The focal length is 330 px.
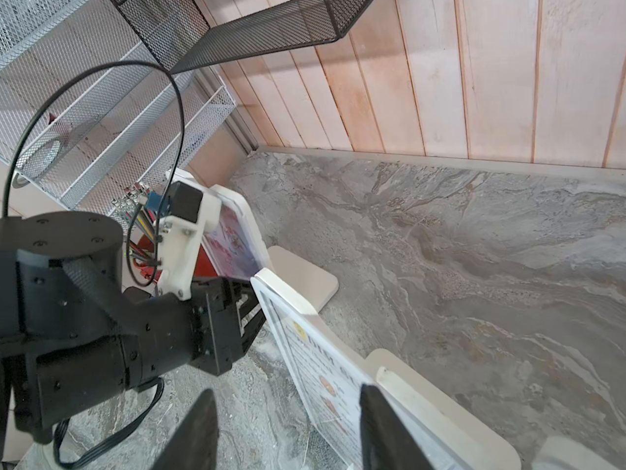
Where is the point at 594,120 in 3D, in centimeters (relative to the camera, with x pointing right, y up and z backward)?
(31.2, 12.0, -38.3)

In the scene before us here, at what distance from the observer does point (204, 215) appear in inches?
10.84

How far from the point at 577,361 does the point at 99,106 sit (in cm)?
66.9

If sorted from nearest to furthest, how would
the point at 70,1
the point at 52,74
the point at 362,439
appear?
the point at 362,439
the point at 70,1
the point at 52,74

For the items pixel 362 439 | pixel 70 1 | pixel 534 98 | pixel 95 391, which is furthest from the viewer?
pixel 70 1

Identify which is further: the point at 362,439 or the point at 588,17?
the point at 588,17

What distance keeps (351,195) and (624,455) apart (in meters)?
0.388

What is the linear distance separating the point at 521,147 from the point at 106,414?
711 millimetres

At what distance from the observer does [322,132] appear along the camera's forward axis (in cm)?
65.0

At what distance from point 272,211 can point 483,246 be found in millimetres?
353

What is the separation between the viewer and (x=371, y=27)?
434 millimetres

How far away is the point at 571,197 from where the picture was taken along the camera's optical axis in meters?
0.391

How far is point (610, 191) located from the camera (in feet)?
1.237

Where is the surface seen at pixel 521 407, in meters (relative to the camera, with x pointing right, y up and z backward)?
(0.182, -0.140, -0.310)

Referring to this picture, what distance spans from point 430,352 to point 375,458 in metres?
0.325

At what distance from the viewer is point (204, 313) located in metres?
0.249

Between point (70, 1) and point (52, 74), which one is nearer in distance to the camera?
point (70, 1)

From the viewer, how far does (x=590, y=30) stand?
32.6cm

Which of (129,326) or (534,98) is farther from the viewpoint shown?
(534,98)

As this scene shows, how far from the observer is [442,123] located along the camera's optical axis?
49.1 centimetres

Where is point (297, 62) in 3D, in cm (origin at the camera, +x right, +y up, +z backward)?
(-2.8, 27.4, -54.5)

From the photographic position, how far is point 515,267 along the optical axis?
375 millimetres

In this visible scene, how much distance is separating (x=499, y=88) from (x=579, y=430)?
13.30 inches
